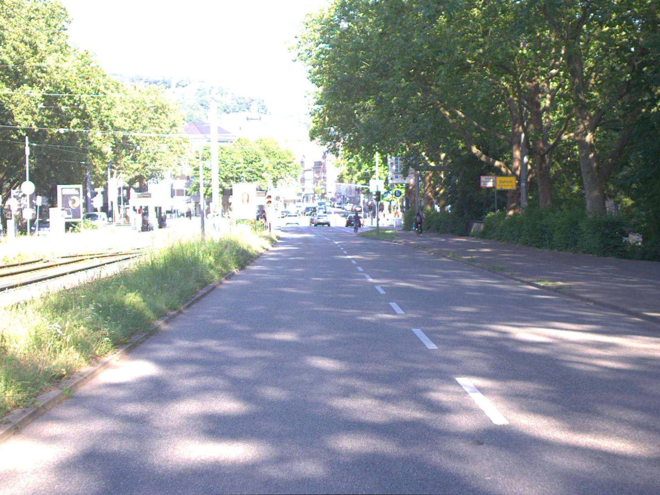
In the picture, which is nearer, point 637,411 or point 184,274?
point 637,411

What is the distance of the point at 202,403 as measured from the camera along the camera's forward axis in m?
11.5

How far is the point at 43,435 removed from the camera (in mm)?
9763

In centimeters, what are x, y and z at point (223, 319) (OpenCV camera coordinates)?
(-152, 103, 2024)

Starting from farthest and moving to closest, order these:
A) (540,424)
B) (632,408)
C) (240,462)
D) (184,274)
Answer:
1. (184,274)
2. (632,408)
3. (540,424)
4. (240,462)

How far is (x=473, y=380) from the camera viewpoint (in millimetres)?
12940

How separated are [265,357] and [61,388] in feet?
12.0

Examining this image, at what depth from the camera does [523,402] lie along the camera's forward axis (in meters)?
11.5

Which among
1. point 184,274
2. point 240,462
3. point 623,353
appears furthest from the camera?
point 184,274

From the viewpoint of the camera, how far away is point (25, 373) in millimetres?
11115

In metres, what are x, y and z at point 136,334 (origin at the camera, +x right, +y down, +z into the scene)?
(-2.25, 1.01, 16.44)

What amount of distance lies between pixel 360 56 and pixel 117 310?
39.8 metres

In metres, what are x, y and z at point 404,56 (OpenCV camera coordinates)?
(2.94, -7.43, 55.44)

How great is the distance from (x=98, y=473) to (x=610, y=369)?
23.1 feet

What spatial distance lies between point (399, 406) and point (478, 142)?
200 feet

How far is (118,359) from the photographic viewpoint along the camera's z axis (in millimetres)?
14253

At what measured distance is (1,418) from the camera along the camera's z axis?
960cm

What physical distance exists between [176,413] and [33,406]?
1082 millimetres

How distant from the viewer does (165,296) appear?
67.6 ft

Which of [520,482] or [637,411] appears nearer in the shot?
[520,482]

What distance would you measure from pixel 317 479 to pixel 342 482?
0.20 m

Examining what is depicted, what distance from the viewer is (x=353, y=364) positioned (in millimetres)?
14427

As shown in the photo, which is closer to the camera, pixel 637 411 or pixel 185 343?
pixel 637 411
